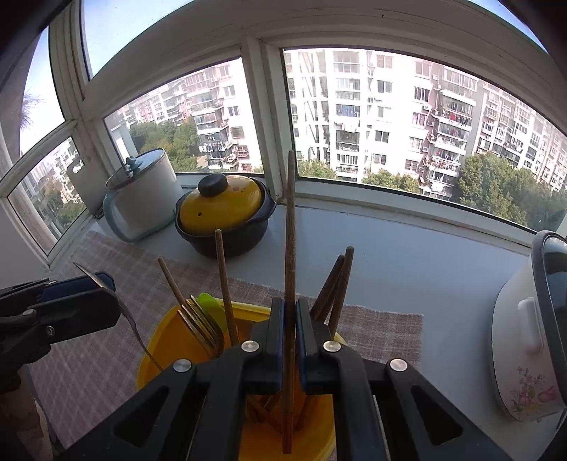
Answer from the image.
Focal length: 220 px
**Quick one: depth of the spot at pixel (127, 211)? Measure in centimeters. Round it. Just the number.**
37

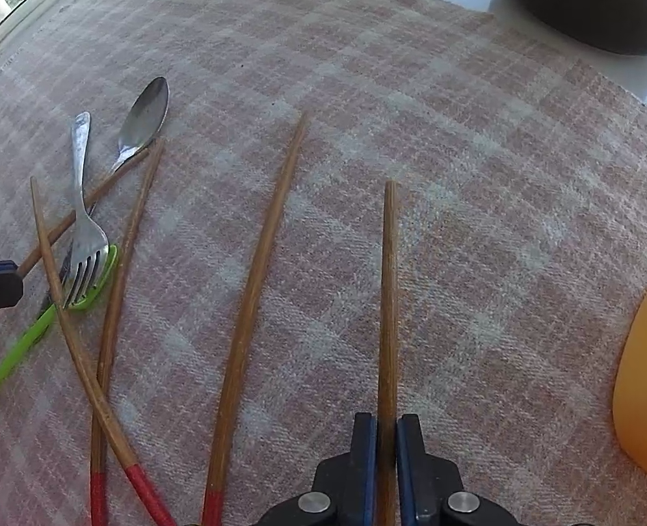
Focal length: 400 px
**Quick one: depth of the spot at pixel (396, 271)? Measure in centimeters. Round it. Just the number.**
16

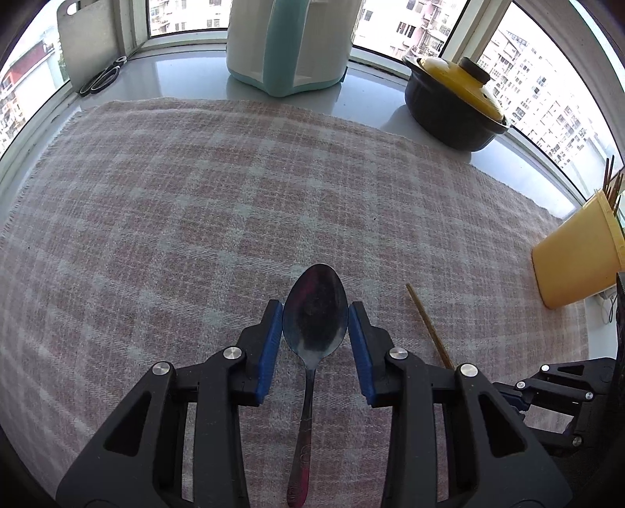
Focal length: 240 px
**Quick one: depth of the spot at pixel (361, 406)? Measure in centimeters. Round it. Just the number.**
12

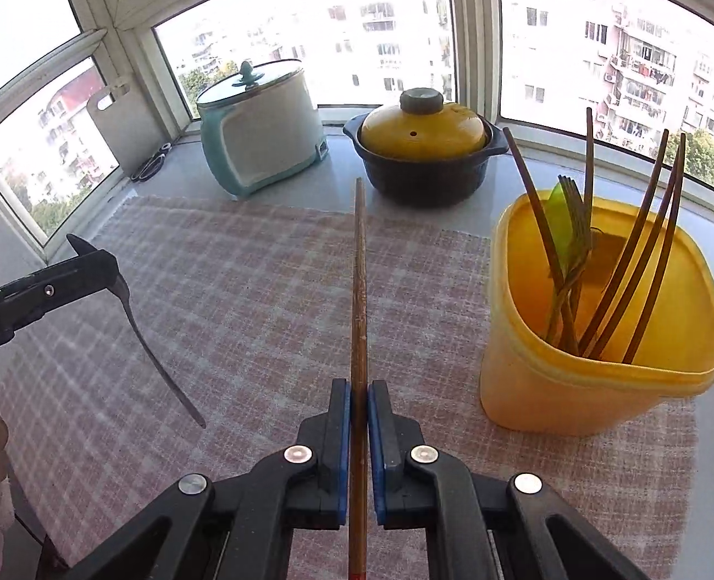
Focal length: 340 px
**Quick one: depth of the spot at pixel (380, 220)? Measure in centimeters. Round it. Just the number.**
38

